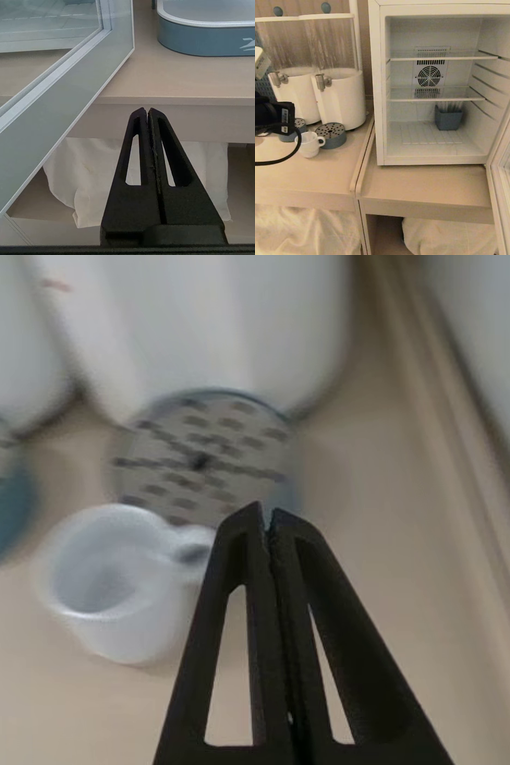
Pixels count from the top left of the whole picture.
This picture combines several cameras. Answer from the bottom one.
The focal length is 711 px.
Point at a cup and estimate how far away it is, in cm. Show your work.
Position in the image: (111, 592)
Endpoints: (95, 653), (137, 507)
Apparent size = sqrt((137 - 95)^2 + (653 - 507)^2) = 152 px
Actual size: about 8.9 cm
Distance = focal length * actual size / apparent size = 711 * 8.9 / 152 = 41.6 cm
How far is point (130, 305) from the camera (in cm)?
43.0
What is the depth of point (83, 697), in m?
0.430
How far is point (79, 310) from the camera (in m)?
0.457
